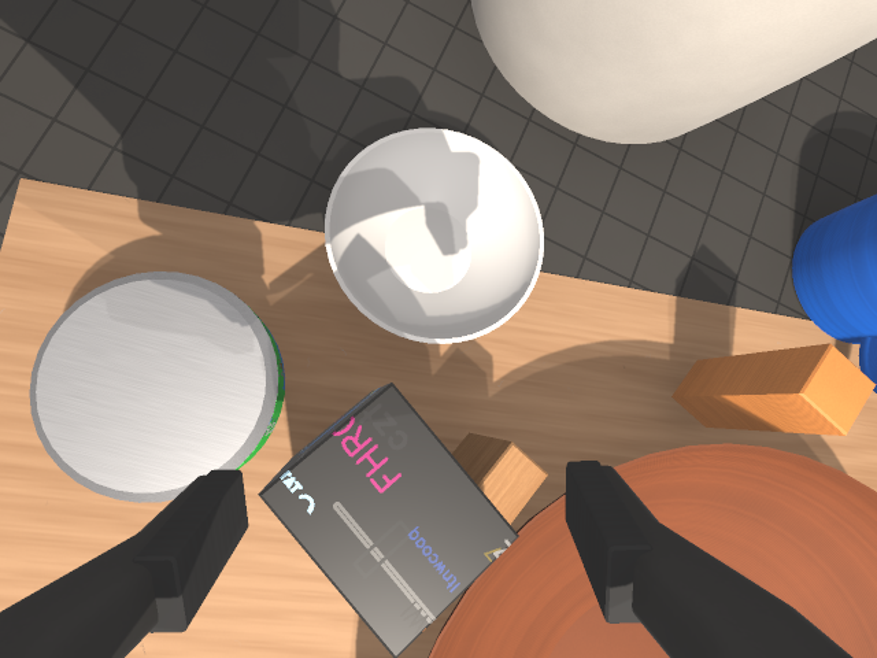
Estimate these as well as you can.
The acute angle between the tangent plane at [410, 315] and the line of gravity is 48°.
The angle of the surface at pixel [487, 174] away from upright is 40°.
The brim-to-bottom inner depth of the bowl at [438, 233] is 1 inch.
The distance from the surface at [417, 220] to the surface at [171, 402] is 5 inches.
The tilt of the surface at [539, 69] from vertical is 10°.
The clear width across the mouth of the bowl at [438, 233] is 4 inches.
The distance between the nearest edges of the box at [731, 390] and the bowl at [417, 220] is 4 inches.
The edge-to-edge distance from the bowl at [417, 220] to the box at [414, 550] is 1 inch.
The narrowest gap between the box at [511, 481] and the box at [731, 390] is 4 inches.
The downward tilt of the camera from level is 77°.
